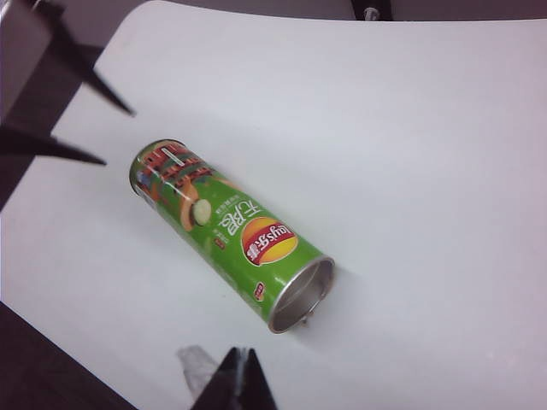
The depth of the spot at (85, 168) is 50 cm.
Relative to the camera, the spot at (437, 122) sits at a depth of 35 cm.
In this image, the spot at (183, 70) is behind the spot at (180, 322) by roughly 15 cm.
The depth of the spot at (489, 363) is 27 cm.
